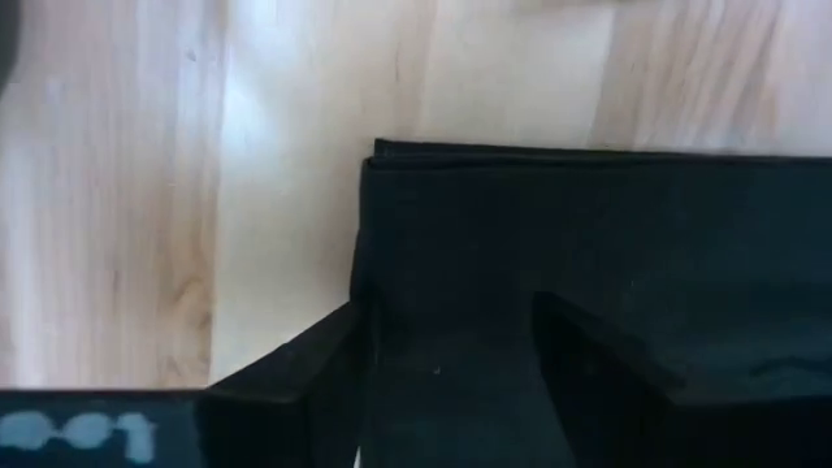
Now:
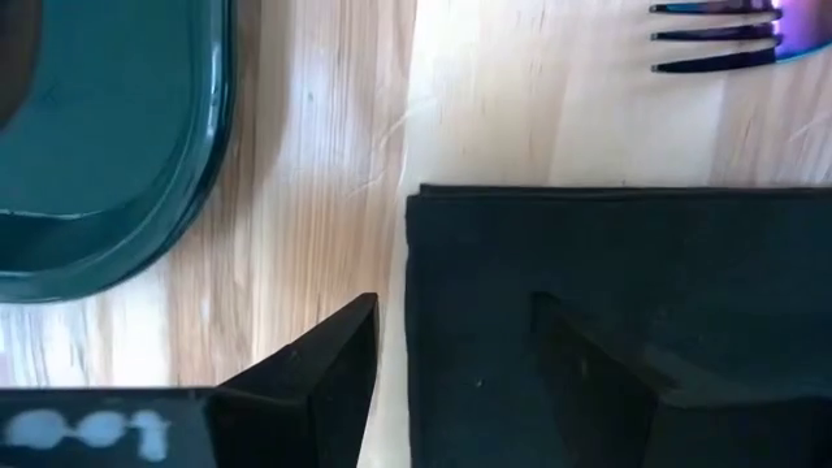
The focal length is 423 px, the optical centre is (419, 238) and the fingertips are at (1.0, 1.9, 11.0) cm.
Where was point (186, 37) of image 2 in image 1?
out of view
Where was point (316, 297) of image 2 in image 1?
[112, 276]
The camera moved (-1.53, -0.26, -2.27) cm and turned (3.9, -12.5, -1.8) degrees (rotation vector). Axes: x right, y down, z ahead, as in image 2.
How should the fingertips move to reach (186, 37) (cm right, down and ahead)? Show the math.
In image 1: out of view, so can't triangulate
Estimated depth ≈ 11.6 cm
Right of the camera = (x - centre x) × depth / focal length = (186 - 419) × 11.6 / 423 = -6.4 cm
Down from the camera = (y - centre y) × depth / focal length = (37 - 238) × 11.6 / 423 = -5.5 cm
Offset = (right, down, depth) - fingertips = (-6.4, -5.5, 11.6) - (1.0, 1.9, 11.0) = (-7.4, -7.4, 0.6) cm
Would closing now pinch that exact spot? no
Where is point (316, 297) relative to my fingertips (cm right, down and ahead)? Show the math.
In image 1: (112, 276)
Lens distortion: small
Without the rotation = (112, 276) rotated by (-3.9, 12.5, 1.8) degrees = (232, 292)
Parallax in x = 232 - 316 = -84 px
Pixels from centre = 232 - 419 = -187 px
Depth = (focal length × move right - pixels from centre × move ahead) / parallax = (423 × (-1.53) - (-187) × (-2.27)) / (-84) = (-647.19 - 424.49) / (-84) = -1071.68 / (-84) = 12.8 cm
Right of the camera = (x - centre x) × depth / focal length = (316 - 419) × 12.8 / 423 = -3.1 cm
Down from the camera = (y - centre y) × depth / focal length = (297 - 238) × 12.8 / 423 = 1.8 cm
Offset = (right, down, depth) - fingertips = (-3.1, 1.8, 12.8) - (1.0, 1.9, 11.0) = (-4.1, -0.1, 1.8) cm
Would closing now pinch that exact spot? no
